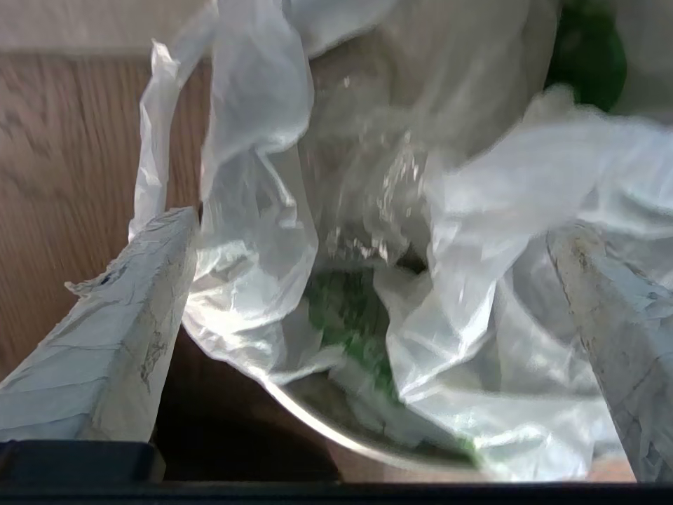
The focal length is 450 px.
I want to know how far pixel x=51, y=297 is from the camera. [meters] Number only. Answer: 0.472
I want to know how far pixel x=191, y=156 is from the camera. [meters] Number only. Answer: 0.419
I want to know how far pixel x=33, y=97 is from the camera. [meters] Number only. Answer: 0.401
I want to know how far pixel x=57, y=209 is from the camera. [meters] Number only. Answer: 0.437
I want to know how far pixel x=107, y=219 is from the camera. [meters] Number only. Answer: 0.441
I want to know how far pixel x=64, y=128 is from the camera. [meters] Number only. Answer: 0.411
